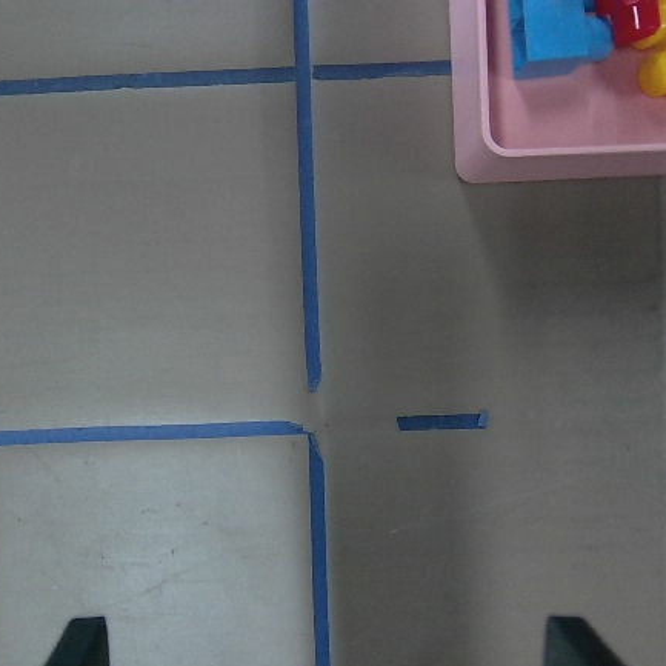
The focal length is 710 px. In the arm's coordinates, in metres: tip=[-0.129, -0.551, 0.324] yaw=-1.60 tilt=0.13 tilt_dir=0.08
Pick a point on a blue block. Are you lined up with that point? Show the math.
Blue block: pixel (557, 29)
Spot straight below the gripper: (305, 460)
Error right in the picture ≈ 0.160 m
Error up in the picture ≈ 0.271 m
Picture right, in the arm's axes = (cos(yaw), sin(yaw)) = (cos(-1.60), sin(-1.60)) = (-0.029, -1.000)
Picture up, in the arm's axes = (-sin(yaw), cos(yaw)) = (1.000, -0.029)
Move = error right × picture right + error up × picture up = 0.160 × (-0.029, -1.000) + 0.271 × (1.000, -0.029) = (0.266, -0.168) m
Goal = tip + move = (-0.129, -0.551) + (0.266, -0.168) = (0.137, -0.719) m
Distance to move = √(0.266² + (-0.168)²) = 0.315 m
Lined up (within 0.02 m)? 0.315 ≥ 0.02, so no
